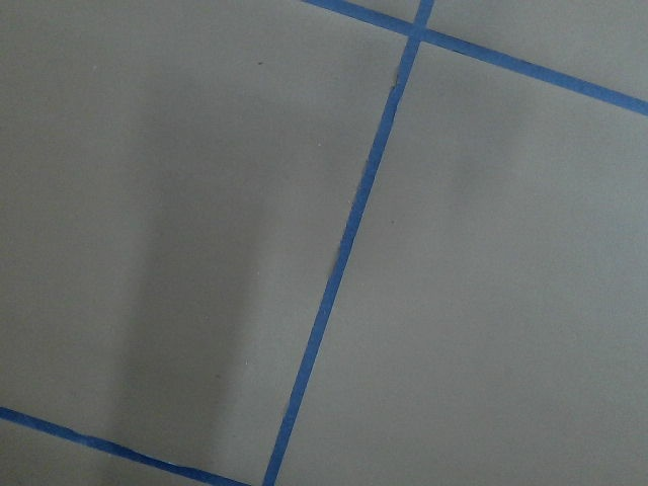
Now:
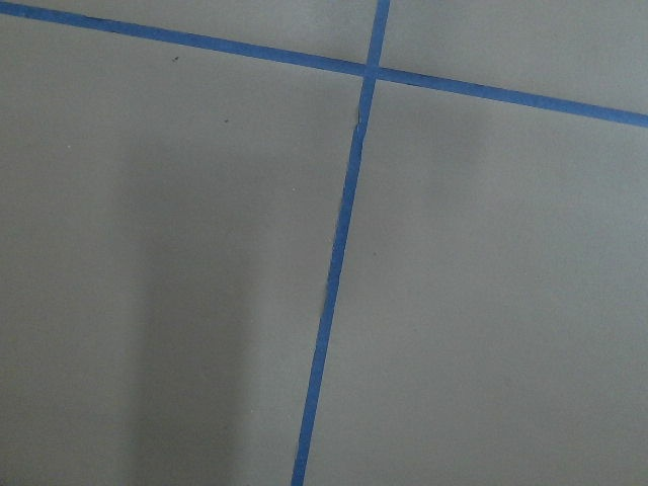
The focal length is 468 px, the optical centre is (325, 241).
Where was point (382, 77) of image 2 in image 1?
[427, 39]
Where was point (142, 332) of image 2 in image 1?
[145, 269]
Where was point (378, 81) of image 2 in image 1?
[422, 43]
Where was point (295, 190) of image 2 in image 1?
[320, 145]
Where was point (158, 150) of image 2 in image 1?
[185, 84]
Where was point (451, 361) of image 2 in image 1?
[453, 342]
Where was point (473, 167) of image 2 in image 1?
[507, 147]
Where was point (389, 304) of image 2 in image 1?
[400, 275]
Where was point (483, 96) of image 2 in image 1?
[529, 74]
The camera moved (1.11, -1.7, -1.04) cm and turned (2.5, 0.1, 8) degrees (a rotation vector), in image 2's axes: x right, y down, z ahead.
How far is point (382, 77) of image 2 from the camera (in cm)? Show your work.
In image 1: (427, 39)
Lens distortion: small
With the camera's turn undone = (427, 39) rotated by (-2.5, -0.1, -8) degrees = (397, 51)
Parallax in y = 51 − 77 = -26 px
Pixels from centre = 51 − 241 = -190 px
Depth = (focal length × move down − pixels from centre × move ahead) / parallax = (468 × (-1.7) − (-190) × (-1.04)) / (-26) = (-795.6 − 197.6) / (-26) = -993.2 / (-26) = 38.2 cm
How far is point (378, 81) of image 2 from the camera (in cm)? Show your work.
In image 1: (422, 43)
Lens distortion: small
With the camera's turn undone = (422, 43) rotated by (-2.5, -0.1, -8) degrees = (393, 55)
Parallax in y = 55 − 81 = -26 px
Pixels from centre = 55 − 241 = -186 px
Depth = (focal length × move down − pixels from centre × move ahead) / parallax = (468 × (-1.7) − (-186) × (-1.04)) / (-26) = (-795.6 − 193.44) / (-26) = -989.04 / (-26) = 38.0 cm
